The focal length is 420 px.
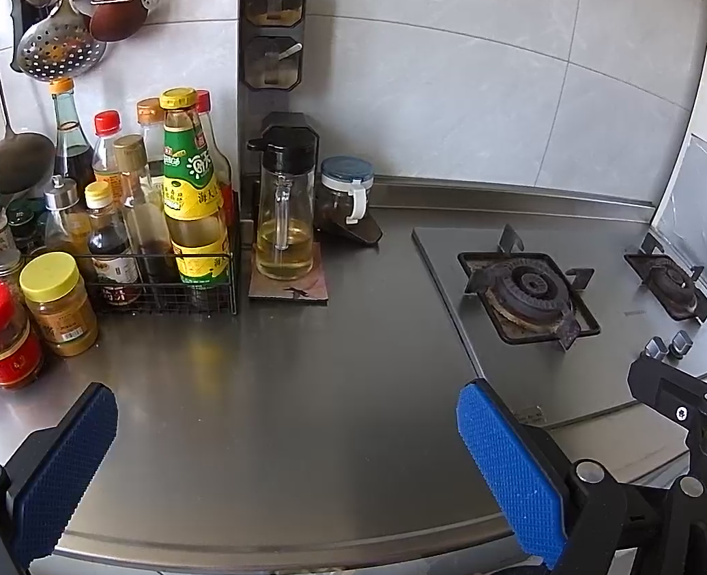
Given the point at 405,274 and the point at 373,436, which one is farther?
the point at 405,274

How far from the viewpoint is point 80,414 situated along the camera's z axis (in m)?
0.083

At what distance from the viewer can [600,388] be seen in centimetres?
47.9

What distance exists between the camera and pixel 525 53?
0.628 metres

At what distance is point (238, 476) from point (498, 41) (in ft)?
2.439

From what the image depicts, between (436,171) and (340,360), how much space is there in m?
0.447

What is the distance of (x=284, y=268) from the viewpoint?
551 mm

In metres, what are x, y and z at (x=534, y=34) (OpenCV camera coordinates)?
(0.343, -0.439, 0.605)

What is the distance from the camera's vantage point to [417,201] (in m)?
0.769

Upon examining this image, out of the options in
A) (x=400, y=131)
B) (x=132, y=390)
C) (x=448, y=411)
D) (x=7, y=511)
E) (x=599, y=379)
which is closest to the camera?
(x=7, y=511)

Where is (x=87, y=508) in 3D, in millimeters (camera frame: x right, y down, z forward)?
(-232, 208, 286)

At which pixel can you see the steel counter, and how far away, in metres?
(276, 373), 0.453 metres

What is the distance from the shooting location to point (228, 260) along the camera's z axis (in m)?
0.475

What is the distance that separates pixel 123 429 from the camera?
36.0 cm

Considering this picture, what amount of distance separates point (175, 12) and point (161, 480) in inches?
20.41

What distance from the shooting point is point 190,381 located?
422mm

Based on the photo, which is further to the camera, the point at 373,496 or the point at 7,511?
the point at 373,496

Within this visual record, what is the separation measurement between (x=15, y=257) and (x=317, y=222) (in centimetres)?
44.4
